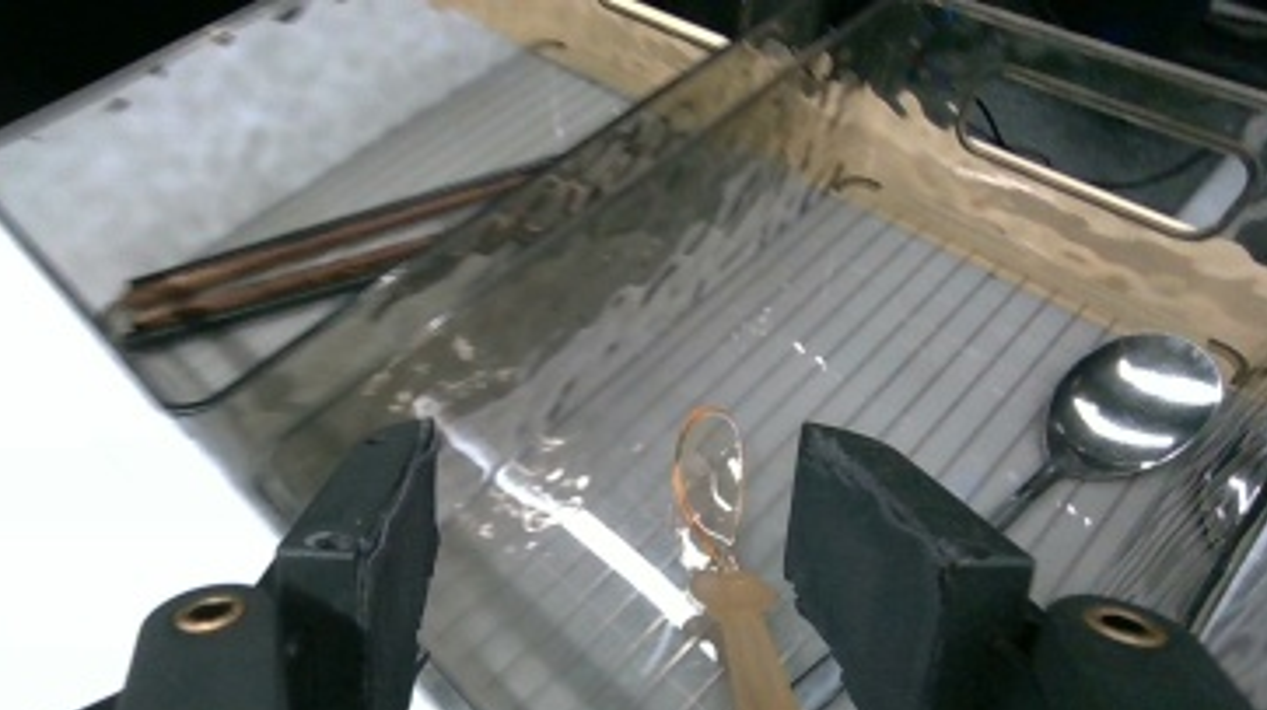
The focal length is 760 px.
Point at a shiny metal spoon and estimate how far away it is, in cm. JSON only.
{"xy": [1118, 410], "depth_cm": 21.6}
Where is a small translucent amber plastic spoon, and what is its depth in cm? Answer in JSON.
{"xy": [736, 645], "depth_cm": 19.9}
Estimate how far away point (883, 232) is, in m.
0.291
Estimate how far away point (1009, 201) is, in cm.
26.7
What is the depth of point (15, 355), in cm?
29.8
